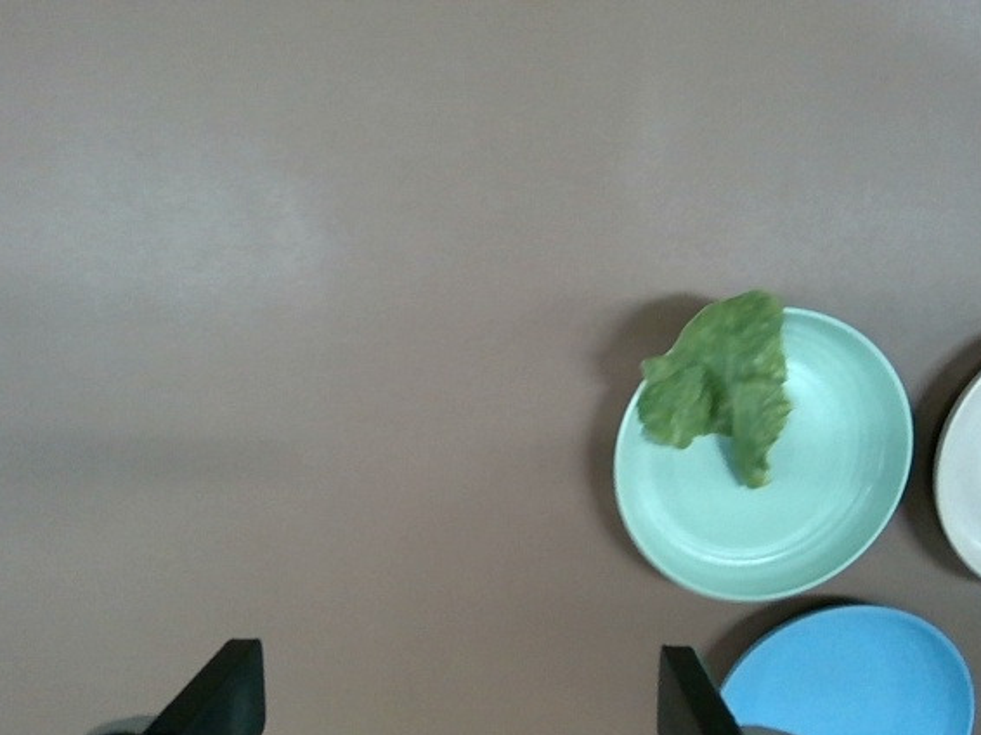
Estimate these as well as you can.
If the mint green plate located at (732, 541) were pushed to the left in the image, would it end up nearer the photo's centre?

Yes.

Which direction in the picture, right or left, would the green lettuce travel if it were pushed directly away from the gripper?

Right.

